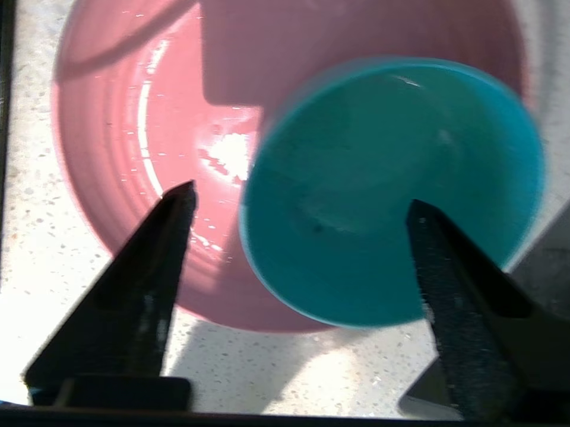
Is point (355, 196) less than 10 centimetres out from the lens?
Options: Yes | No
No
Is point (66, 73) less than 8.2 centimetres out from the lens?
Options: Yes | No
No
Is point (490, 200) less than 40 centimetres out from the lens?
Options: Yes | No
Yes
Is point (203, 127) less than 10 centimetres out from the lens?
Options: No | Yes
No
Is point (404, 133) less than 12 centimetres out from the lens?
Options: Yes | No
No
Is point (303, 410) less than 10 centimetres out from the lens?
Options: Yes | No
No
